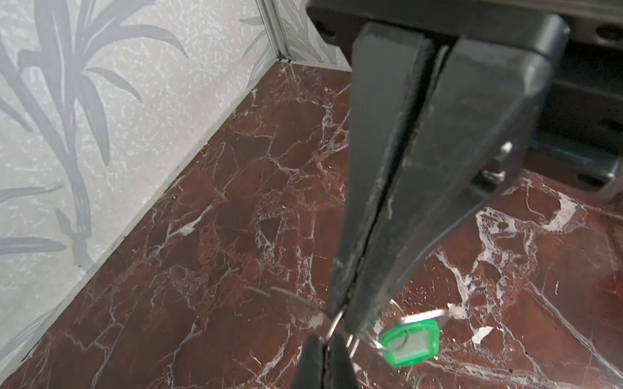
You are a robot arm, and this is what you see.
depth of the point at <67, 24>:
0.471m
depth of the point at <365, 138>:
0.090m
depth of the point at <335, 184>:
0.546m
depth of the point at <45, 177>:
0.505m
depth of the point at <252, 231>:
0.535m
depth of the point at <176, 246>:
0.554m
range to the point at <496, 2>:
0.078m
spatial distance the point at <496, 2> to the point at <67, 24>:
0.587m
